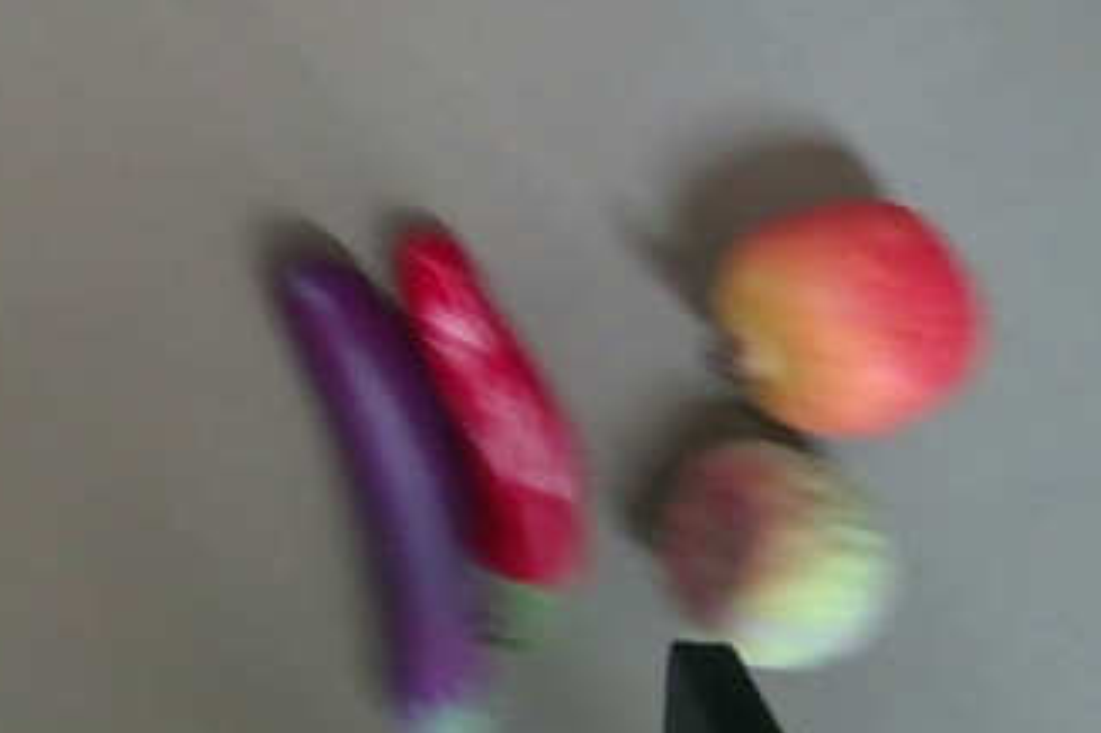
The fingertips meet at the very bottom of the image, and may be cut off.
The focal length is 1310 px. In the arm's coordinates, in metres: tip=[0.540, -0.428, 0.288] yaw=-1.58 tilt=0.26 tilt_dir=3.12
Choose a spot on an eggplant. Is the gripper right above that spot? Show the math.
Eggplant: at (390, 491)
Going straight down, the gripper lands at: (336, 104)
Offset right in the picture ≈ 0.016 m
Offset up in the picture ≈ -0.137 m
Picture right, in the arm's axes = (cos(yaw), sin(yaw)) = (cos(-1.58), sin(-1.58)) = (-0.009, -1.000)
Picture up, in the arm's axes = (-sin(yaw), cos(yaw)) = (1.000, -0.009)
Move = offset right × picture right + offset up × picture up = 0.016 × (-0.009, -1.000) + (-0.137) × (1.000, -0.009) = (-0.137, -0.015) m
Target = tip + move = (0.540, -0.428) + (-0.137, -0.015) = (0.403, -0.443) m
Distance to move = √((-0.137)² + (-0.015)²) = 0.138 m
Lined up (within 0.02 m)? 0.138 ≥ 0.02, so no
